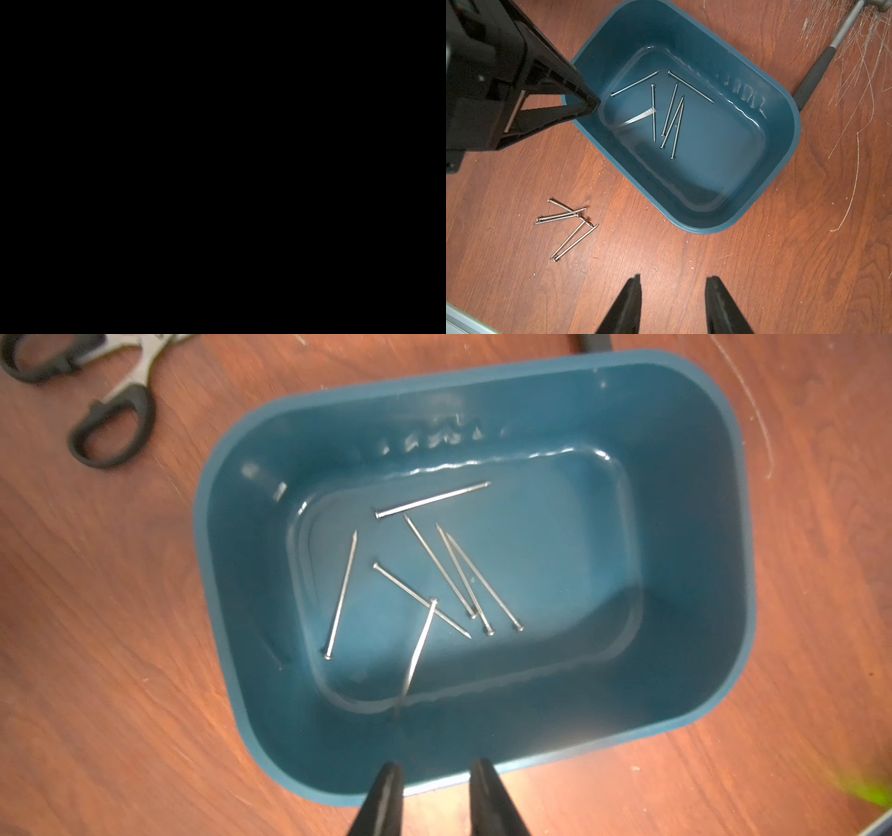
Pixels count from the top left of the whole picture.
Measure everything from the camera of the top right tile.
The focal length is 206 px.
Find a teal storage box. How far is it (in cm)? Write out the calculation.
Location: (757, 99)
Endpoints: (590, 37), (767, 188)
Span in pixels = √((767 − 590)² + (188 − 37)²) = 233 px
Physical span ≈ 24.1 cm
Distance = focal length × physical span / span in pixels = 206 × 24.1 / 233 = 21.3 cm
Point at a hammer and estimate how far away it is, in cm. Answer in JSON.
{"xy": [831, 49], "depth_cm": 24.2}
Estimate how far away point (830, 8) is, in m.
0.259
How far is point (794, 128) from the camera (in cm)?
18.8
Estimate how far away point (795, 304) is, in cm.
23.2
